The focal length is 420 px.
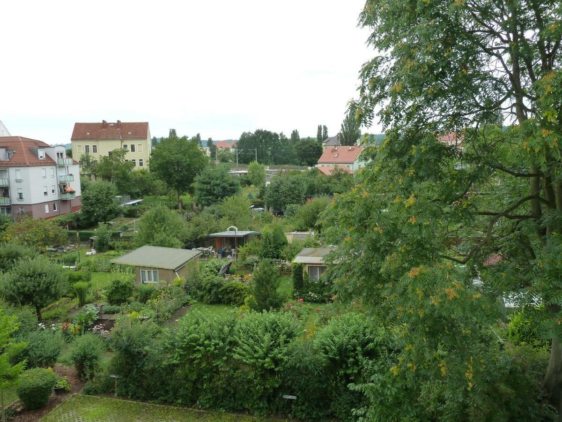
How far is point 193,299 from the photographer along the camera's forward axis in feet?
66.0

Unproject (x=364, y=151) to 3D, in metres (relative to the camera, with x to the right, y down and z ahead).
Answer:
(1.76, -1.26, 8.81)

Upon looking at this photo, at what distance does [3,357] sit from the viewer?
9383 mm

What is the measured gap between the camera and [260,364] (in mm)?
10328

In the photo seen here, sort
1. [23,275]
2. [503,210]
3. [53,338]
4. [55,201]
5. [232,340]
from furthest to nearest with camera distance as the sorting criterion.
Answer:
1. [55,201]
2. [23,275]
3. [53,338]
4. [232,340]
5. [503,210]

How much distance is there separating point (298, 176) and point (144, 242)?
77.9 ft

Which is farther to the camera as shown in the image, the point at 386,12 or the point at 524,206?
the point at 524,206

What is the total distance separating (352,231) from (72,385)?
1002 cm

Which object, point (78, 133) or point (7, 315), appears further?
point (78, 133)

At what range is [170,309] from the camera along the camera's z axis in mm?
17641

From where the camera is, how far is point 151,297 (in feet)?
63.7

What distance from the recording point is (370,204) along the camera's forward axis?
25.2 ft

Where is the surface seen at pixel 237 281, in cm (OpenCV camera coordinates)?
(-217, 349, 2070)

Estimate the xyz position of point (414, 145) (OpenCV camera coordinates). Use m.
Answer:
(2.53, -1.25, 7.92)

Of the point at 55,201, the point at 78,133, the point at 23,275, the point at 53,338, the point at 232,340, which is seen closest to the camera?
the point at 232,340

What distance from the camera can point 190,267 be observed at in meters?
21.7

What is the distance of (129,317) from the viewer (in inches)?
556

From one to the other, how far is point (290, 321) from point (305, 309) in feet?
23.7

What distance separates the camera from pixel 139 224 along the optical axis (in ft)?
95.7

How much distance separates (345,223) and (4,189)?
41.3m

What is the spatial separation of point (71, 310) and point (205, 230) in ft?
40.7

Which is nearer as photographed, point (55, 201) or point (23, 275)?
point (23, 275)

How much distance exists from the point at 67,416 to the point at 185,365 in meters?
3.29
